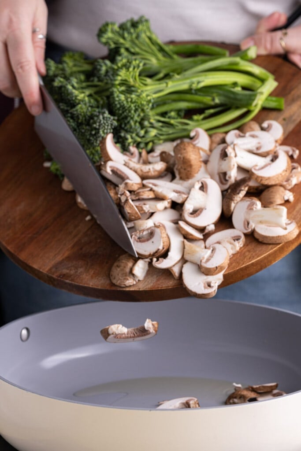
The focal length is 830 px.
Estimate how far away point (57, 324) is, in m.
0.755
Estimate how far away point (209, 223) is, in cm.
75.5
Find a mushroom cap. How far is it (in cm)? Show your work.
Location: (209, 207)
Edge pixels: (195, 228), (217, 183)
Apparent span = √((217 - 195)² + (228 - 183)²) = 50 px
True span ≈ 4.6 cm
Depth = focal length × true span / apparent span = 830 × 4.6 / 50 = 76.4 cm
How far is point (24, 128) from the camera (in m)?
0.940
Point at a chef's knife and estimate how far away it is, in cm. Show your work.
Location: (80, 171)
Edge pixels: (40, 78), (135, 255)
Apparent span = √((135 - 40)² + (255 - 78)²) = 201 px
True span ≈ 19.2 cm
Depth = focal length × true span / apparent span = 830 × 19.2 / 201 = 79.3 cm
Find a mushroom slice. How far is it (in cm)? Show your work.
Location: (129, 333)
Edge pixels: (101, 336), (157, 329)
Apparent span = √((157 - 101)² + (336 - 329)²) = 56 px
True span ≈ 4.7 cm
Depth = focal length × true span / apparent span = 830 × 4.7 / 56 = 69.7 cm
